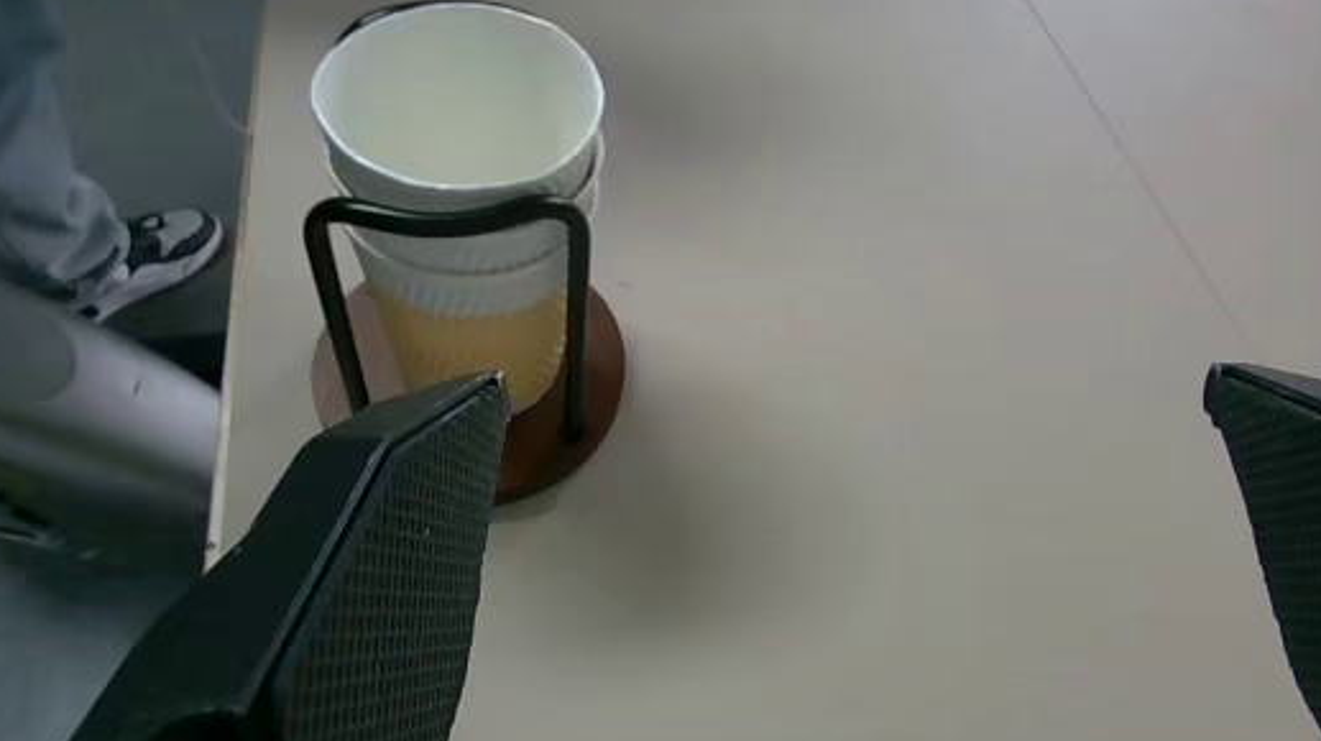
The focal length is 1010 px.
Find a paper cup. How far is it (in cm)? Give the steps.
Pixel: (450, 106)
Edges: (313, 107), (601, 107)
Size in pixels = 601 - 313 = 288 px
True size ≈ 7.0 cm
Distance = focal length * true size / size in pixels = 1010 * 7.0 / 288 = 24.5 cm
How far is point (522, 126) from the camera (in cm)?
27.4
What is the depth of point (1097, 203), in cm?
45.8
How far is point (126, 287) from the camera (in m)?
1.08
